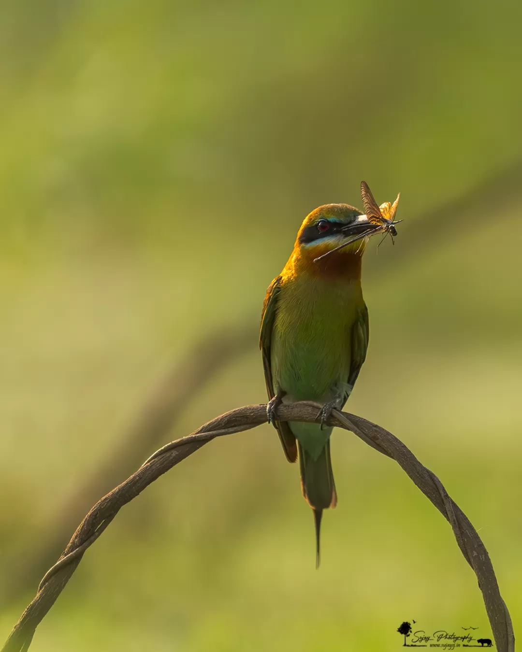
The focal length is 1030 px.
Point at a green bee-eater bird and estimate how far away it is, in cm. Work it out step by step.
Position in the image: (320, 333)
Edge pixels: (317, 563), (364, 185)
Apparent size = √((364 − 317)² + (563 − 185)²) = 381 px
Actual size ≈ 24.5 cm
Distance from the camera = focal length × actual size ÷ apparent size = 1030 × 24.5 ÷ 381 = 66.2 cm
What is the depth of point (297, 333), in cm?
66.3
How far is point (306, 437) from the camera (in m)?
0.676
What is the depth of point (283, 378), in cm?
68.0
